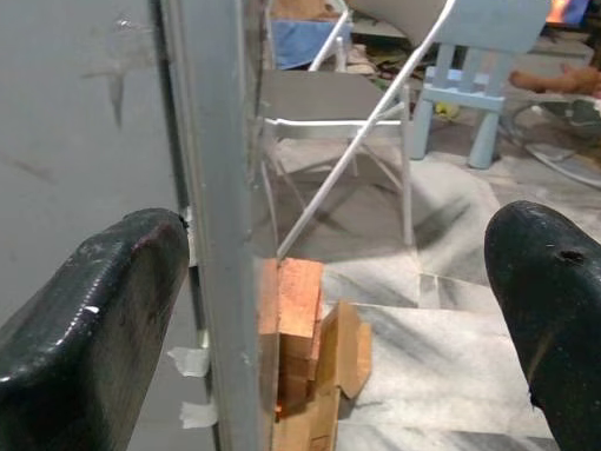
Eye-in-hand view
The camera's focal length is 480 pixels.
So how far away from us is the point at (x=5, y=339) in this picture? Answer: 2.4 inches.
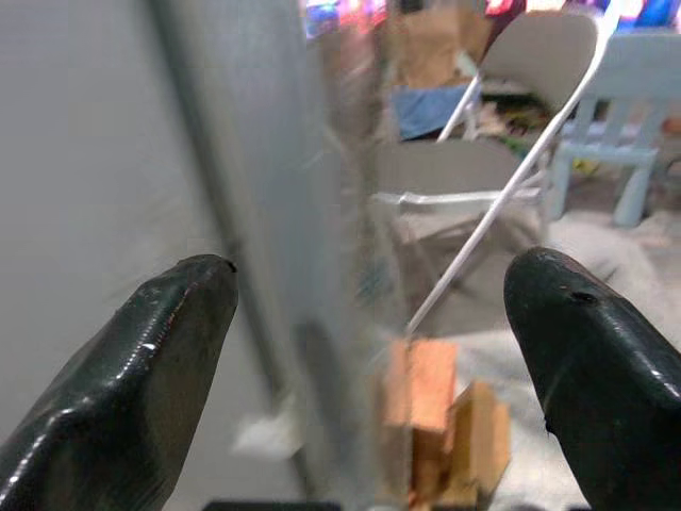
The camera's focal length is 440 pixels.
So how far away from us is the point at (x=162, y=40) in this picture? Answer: 4.5 inches.
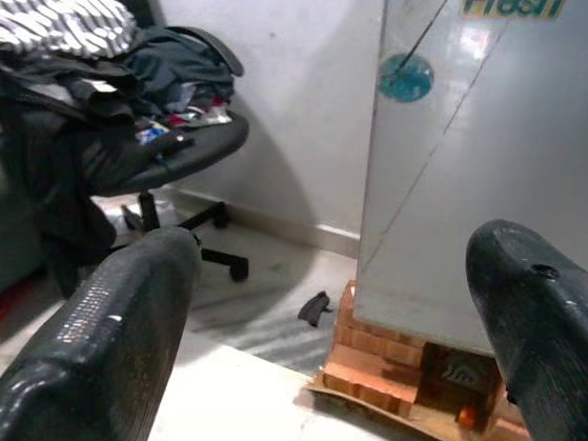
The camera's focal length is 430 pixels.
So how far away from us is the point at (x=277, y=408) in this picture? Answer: 35.5 inches.
